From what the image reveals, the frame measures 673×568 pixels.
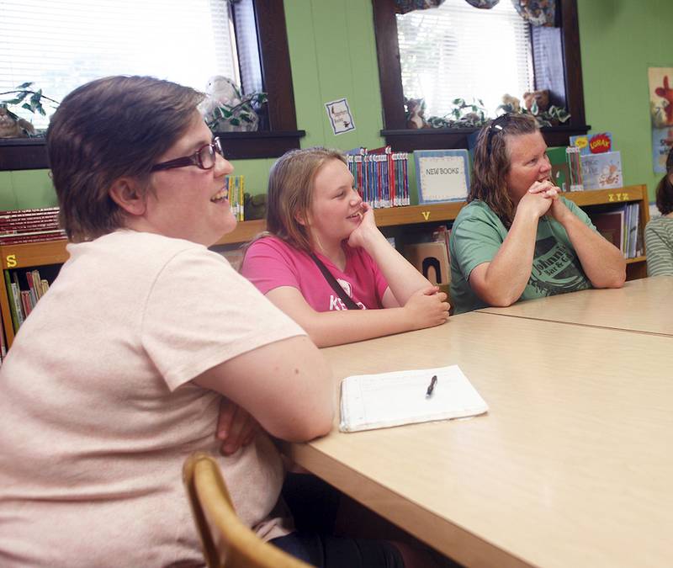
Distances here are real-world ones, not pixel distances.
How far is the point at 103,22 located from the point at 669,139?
365 cm

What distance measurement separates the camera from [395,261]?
66.3 inches

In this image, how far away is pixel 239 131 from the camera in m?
2.79

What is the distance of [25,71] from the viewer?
96.7 inches

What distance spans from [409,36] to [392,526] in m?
2.77

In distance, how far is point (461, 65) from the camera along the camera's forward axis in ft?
11.5

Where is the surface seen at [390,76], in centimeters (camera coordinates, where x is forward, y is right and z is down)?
(313, 29, -111)

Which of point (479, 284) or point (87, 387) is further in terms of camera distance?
point (479, 284)

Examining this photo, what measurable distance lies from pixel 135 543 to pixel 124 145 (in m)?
0.55

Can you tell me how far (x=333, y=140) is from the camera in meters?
3.00

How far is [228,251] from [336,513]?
1.46 m

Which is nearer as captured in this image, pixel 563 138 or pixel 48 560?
pixel 48 560

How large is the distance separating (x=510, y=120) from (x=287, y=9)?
1.44 meters

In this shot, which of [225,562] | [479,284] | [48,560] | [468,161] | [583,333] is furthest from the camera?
[468,161]

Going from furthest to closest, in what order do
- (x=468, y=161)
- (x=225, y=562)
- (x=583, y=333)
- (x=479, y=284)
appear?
(x=468, y=161)
(x=479, y=284)
(x=583, y=333)
(x=225, y=562)

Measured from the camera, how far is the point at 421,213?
109 inches

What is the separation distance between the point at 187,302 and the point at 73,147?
0.35 meters

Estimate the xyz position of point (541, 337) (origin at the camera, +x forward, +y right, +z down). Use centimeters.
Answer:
(125, 44, 11)

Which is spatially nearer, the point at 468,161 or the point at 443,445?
the point at 443,445

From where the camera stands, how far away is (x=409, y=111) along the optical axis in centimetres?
324

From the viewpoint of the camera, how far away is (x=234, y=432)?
31.8 inches

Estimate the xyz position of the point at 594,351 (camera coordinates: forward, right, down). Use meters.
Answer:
(1.09, 0.48, 0.12)

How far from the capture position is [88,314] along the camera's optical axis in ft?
2.43
